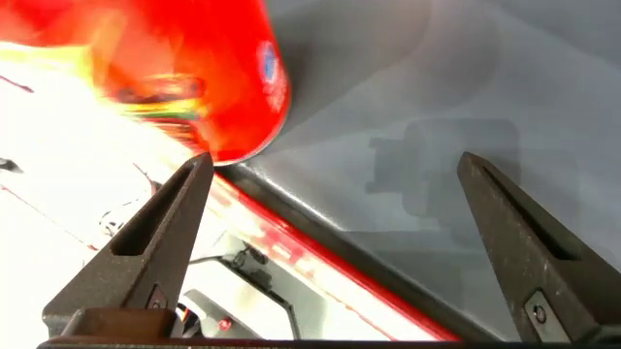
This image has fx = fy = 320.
**Which one is deeper in the image, pixel column 136, row 279 or pixel column 245, row 110?**
pixel column 245, row 110

**distance camera pixel column 355, row 51
A rough figure will do. Say it as you would aloud.**
sixteen centimetres

**When you look at this picture and think about how far things are from the camera, which would you say is nearer, pixel column 69, row 321 or pixel column 312, row 15?**
pixel column 69, row 321

**What's the distance to pixel column 275, row 214 from the camera position? A rough figure will do. Say it as you would aloud.**
fifteen centimetres

**How far back from the lens is pixel column 366, row 41? A rough figure will do. Say it as you would aloud.**
sixteen centimetres

